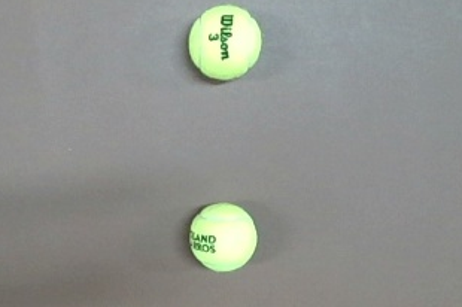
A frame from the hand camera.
Q: Could you tell me whether the tennis ball @ (225,33) would fit into a gap 3 inches wide?
a: Yes b: No
A: a
Q: Give the depth of the tennis ball @ (225,33) relative to the camera.
a: 20 inches b: 10 inches
A: a
